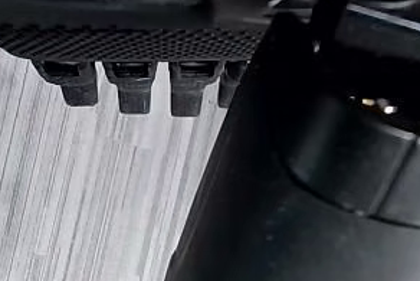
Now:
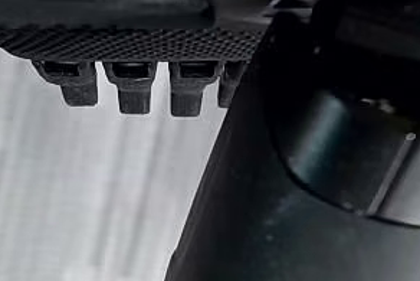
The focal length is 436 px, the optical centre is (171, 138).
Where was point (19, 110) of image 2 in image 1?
[94, 150]
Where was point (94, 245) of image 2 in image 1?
[137, 253]
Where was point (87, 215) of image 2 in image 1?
[133, 229]
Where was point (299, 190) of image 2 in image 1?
on the gripper
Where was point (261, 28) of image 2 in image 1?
on the gripper
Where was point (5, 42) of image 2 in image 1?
on the gripper
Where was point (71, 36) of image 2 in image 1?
on the gripper
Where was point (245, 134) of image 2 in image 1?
on the gripper
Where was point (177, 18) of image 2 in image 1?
on the gripper
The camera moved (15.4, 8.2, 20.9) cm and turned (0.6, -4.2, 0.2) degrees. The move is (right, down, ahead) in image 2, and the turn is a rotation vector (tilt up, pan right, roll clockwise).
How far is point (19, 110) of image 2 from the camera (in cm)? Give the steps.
Match in image 1: (94, 150)
Lens distortion: small
Corrected for the turn = (94, 150) rotated by (-0.6, 4.2, -0.2) degrees = (127, 155)
Disparity in x = 127 − 19 = 108 px
Pixels from centre = 127 − 171 = -44 px
Depth = (focal length × move right − pixels from centre × move ahead) / disparity = (436 × 15.4 − (-44) × 20.9) / 108 = (6714.4 − (-919.6)) / 108 = 7634 / 108 = 70.7 cm
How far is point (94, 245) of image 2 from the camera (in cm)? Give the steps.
Match in image 1: (137, 253)
Lens distortion: small
Corrected for the turn = (137, 253) rotated by (-0.6, 4.2, -0.2) degrees = (169, 258)
Disparity in x = 169 − 94 = 75 px
Pixels from centre = 169 − 171 = -2 px
Depth = (focal length × move right − pixels from centre × move ahead) / disparity = (436 × 15.4 − (-2) × 20.9) / 75 = (6714.4 − (-41.8)) / 75 = 6756.2 / 75 = 90.1 cm
